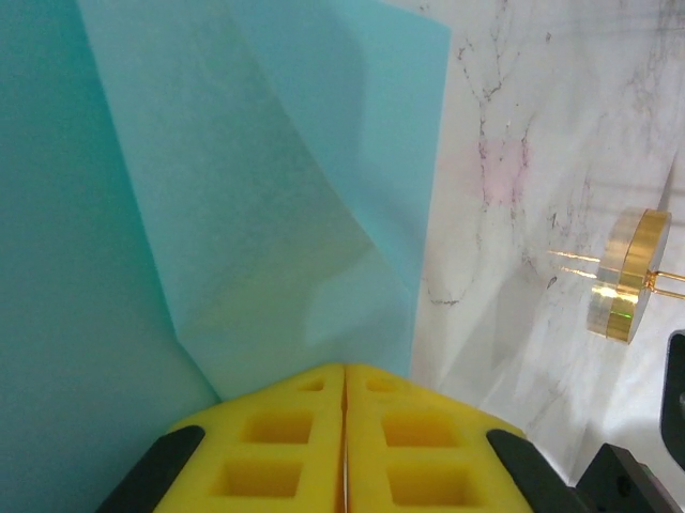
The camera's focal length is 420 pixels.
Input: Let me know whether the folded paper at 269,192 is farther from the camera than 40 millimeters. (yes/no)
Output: yes
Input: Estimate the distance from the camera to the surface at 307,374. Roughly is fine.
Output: 83 millimeters
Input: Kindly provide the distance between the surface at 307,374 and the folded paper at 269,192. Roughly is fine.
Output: 37 millimeters
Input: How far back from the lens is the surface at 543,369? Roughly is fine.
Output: 260 millimeters
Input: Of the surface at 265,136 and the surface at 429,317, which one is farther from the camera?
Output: the surface at 429,317
